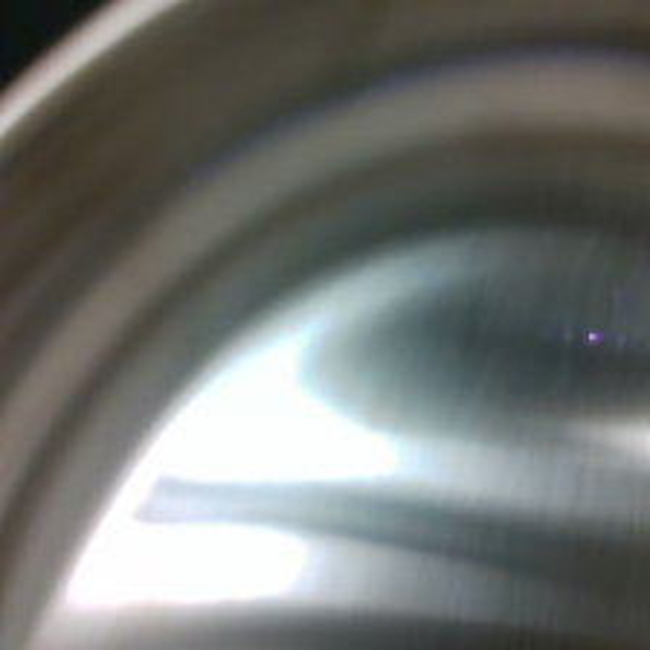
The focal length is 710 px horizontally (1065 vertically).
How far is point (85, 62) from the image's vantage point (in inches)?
2.90

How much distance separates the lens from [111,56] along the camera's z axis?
74 millimetres
